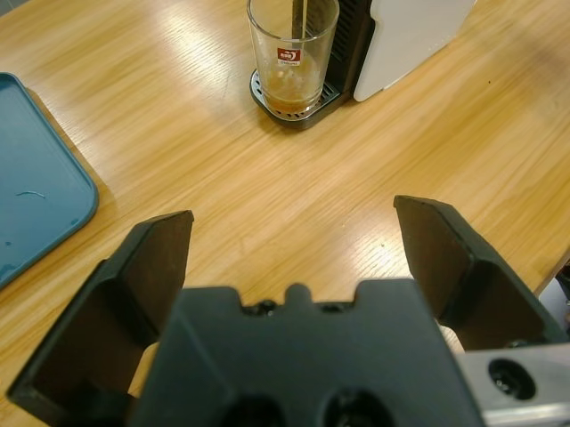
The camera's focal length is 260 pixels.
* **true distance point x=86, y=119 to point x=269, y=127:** 20.3 cm
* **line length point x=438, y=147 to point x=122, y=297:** 33.3 cm
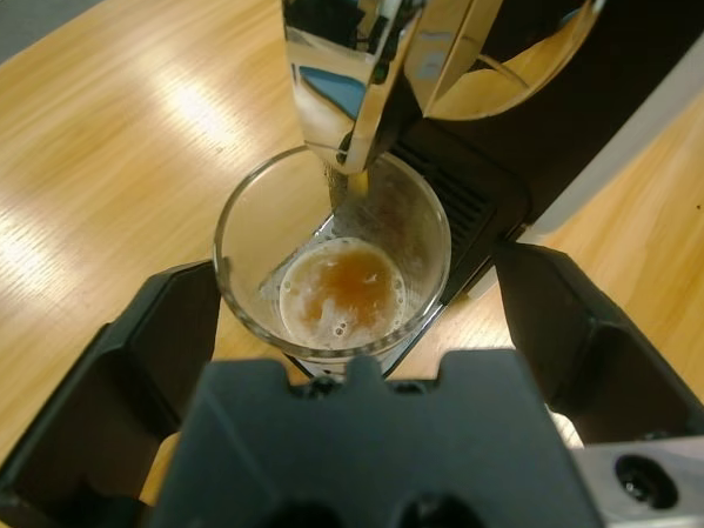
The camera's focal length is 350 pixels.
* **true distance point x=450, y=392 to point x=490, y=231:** 7.9 cm
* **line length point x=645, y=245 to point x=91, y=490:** 29.6 cm
